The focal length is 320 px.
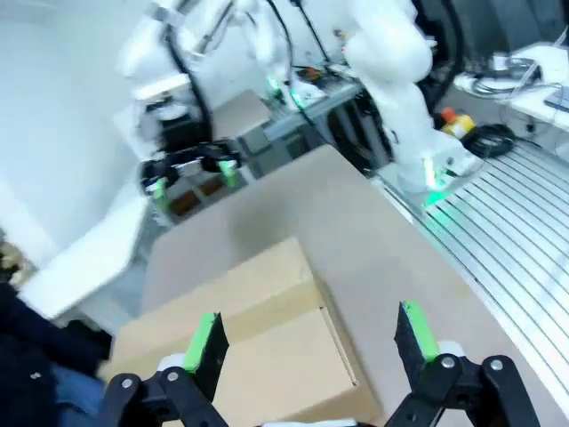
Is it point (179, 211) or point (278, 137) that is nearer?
point (278, 137)

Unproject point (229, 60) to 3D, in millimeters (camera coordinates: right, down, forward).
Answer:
(-467, -1341, 2495)

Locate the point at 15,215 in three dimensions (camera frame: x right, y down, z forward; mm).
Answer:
(-1494, -14, 1349)

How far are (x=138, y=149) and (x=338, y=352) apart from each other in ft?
6.43

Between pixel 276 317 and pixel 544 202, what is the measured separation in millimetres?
611

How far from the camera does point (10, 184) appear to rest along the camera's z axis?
129.8 cm

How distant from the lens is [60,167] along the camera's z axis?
1.78 metres

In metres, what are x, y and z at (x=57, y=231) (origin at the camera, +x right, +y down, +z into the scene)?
(-1.334, 0.079, 1.569)

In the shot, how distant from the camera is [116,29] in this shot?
2242 millimetres

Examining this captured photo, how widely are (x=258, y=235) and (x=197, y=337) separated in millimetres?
575

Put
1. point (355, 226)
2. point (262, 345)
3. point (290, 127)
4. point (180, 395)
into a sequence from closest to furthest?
point (180, 395)
point (262, 345)
point (355, 226)
point (290, 127)

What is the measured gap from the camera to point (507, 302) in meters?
0.45

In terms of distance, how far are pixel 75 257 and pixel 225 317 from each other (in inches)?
48.22

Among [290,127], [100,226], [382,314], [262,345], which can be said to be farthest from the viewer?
[290,127]

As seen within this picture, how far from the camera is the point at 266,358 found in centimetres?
32.2

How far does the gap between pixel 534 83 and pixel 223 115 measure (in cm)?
182.6

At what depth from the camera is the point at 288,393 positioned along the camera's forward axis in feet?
0.92

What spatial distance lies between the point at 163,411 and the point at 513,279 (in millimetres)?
589

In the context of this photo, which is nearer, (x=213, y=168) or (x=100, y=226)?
(x=213, y=168)

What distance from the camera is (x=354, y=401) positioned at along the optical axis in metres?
0.27

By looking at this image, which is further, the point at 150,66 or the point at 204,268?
the point at 204,268

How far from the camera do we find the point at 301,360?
304 mm

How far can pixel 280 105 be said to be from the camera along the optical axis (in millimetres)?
1866
